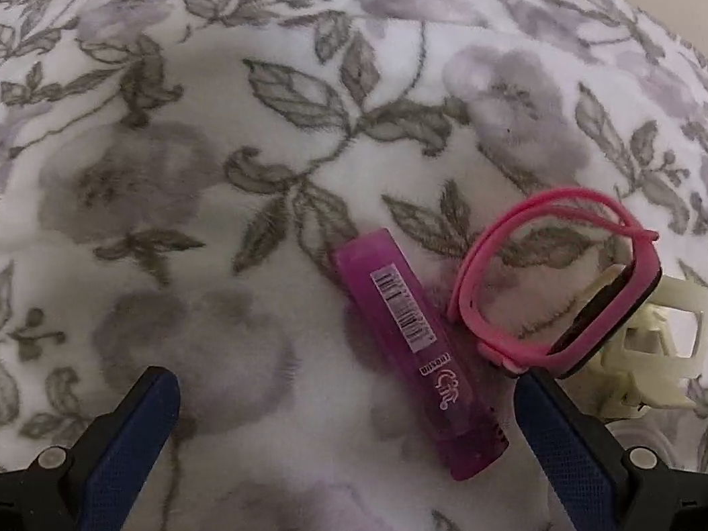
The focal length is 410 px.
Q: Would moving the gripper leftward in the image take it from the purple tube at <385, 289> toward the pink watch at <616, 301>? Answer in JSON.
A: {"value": "no"}
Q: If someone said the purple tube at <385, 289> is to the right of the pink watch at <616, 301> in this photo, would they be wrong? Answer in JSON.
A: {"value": "yes"}
